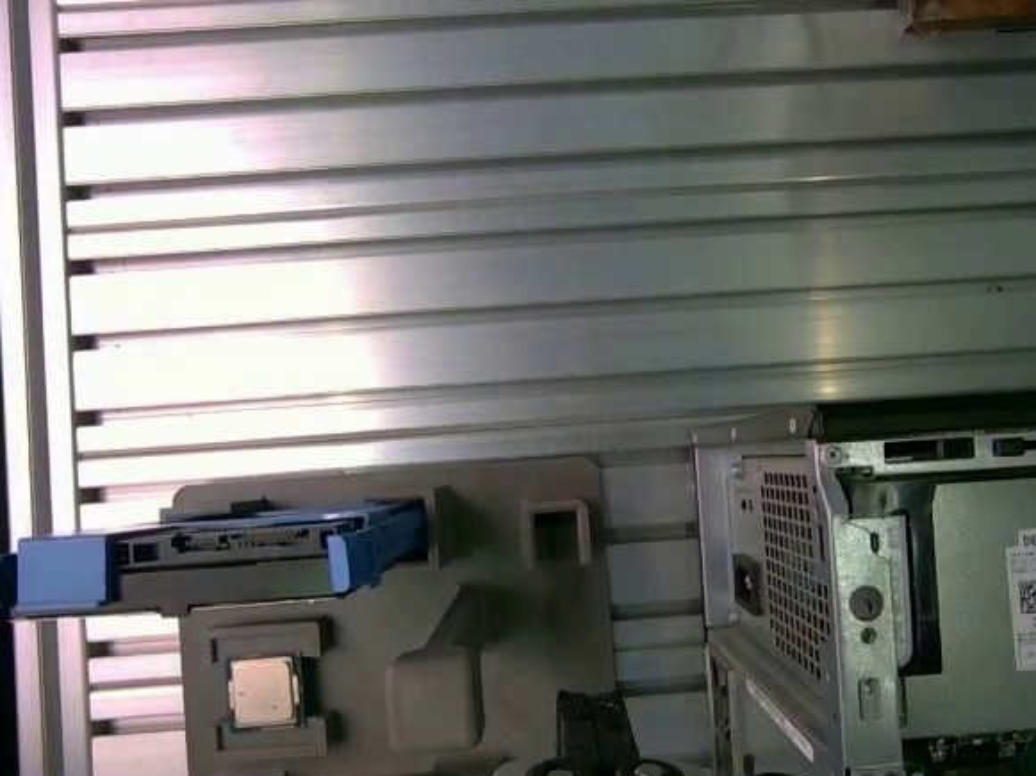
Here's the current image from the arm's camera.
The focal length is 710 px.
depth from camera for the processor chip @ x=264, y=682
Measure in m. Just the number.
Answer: 0.341
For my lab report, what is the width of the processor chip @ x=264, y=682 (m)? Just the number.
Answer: 0.034
